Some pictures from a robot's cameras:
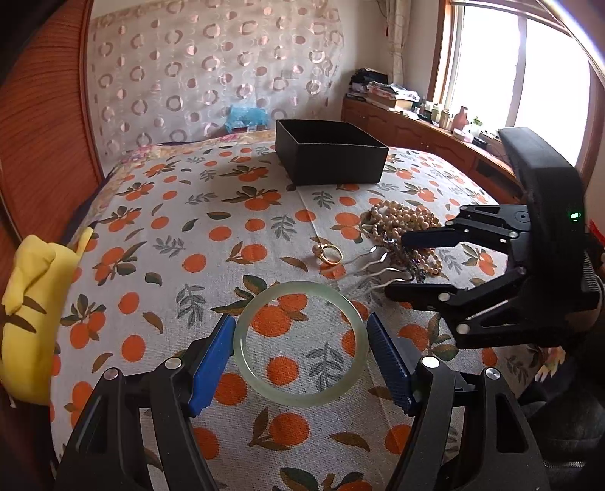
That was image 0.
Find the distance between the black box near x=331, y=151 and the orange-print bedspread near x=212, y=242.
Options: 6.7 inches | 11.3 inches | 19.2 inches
6.7 inches
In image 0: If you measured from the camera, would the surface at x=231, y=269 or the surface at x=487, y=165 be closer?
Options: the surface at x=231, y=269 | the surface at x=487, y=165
the surface at x=231, y=269
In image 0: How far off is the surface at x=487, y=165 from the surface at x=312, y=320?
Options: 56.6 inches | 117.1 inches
56.6 inches
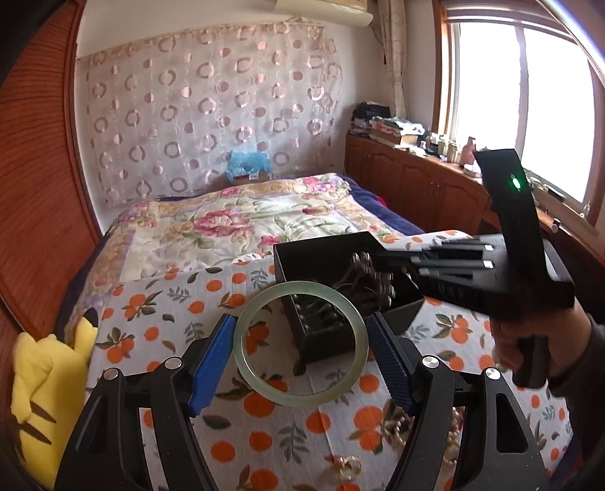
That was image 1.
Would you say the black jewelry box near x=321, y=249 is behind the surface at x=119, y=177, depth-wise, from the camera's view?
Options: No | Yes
No
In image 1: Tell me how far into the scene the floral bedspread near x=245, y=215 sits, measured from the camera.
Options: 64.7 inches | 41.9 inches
41.9 inches
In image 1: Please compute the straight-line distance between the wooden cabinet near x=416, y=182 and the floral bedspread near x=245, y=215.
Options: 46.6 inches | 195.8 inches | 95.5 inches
46.6 inches
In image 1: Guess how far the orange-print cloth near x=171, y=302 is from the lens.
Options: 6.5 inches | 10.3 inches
10.3 inches
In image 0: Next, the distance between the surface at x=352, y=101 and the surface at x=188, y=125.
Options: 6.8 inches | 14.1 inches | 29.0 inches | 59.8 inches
59.8 inches
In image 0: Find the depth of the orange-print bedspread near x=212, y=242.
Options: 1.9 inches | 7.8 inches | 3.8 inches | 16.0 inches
7.8 inches
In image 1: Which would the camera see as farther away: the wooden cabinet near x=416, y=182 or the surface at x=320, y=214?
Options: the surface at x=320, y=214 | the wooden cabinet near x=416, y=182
the wooden cabinet near x=416, y=182
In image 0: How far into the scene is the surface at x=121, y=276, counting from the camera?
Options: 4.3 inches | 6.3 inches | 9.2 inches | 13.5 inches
6.3 inches
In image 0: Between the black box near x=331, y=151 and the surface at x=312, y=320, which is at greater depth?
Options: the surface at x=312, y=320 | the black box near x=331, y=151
the black box near x=331, y=151
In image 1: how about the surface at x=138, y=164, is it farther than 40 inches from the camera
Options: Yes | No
Yes
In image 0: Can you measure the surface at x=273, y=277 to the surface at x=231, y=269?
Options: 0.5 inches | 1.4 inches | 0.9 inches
1.4 inches
